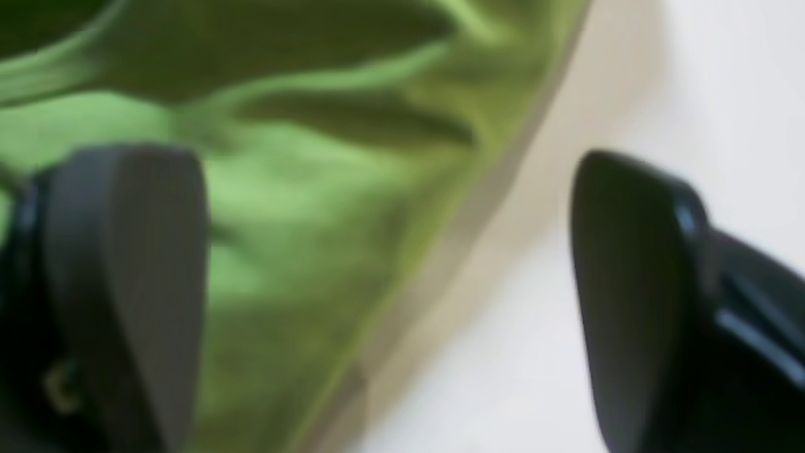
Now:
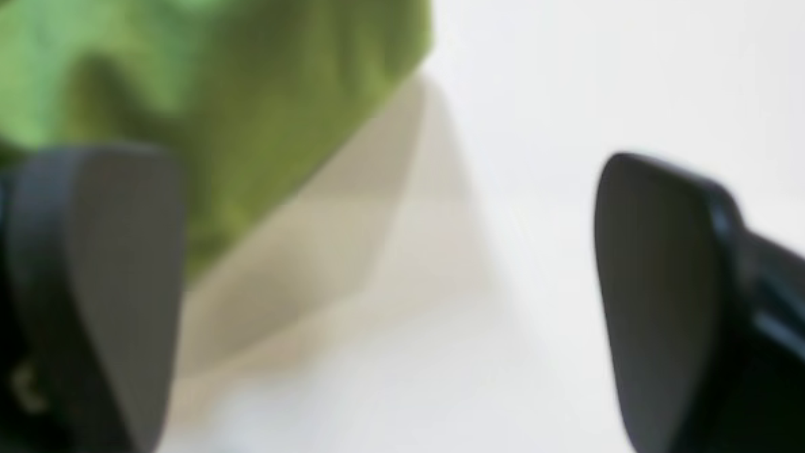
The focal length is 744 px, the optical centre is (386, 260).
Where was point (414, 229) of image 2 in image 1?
out of view
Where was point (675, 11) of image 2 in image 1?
out of view
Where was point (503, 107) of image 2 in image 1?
out of view
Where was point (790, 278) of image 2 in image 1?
on the gripper
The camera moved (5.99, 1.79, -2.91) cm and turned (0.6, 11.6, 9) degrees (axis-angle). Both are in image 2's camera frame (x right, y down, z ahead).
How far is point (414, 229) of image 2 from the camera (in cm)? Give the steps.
In image 1: out of view, so can't triangulate
Estimated depth ≈ 20.6 cm
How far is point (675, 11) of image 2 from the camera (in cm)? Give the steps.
In image 1: out of view, so can't triangulate
Estimated depth ≈ 24.0 cm
